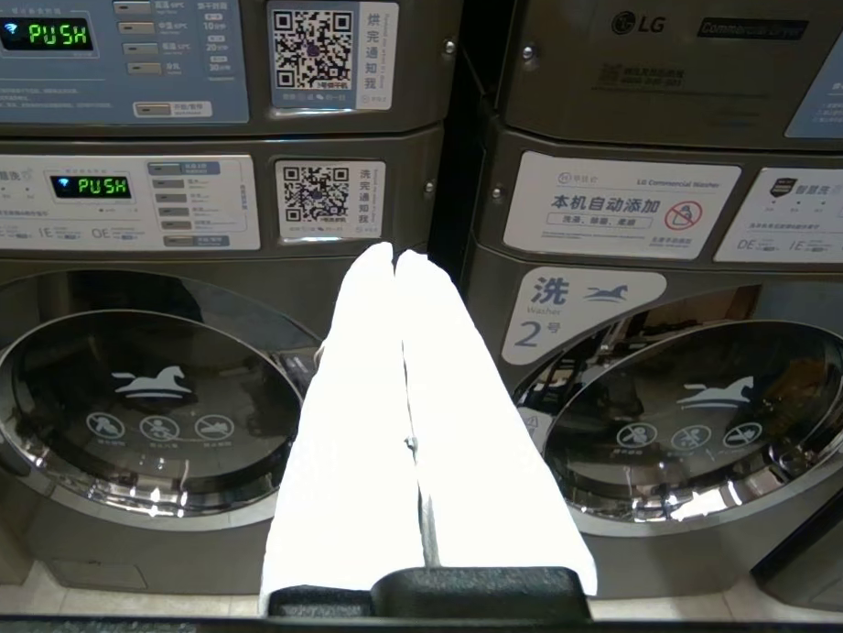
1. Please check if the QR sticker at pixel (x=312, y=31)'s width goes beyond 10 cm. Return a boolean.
false
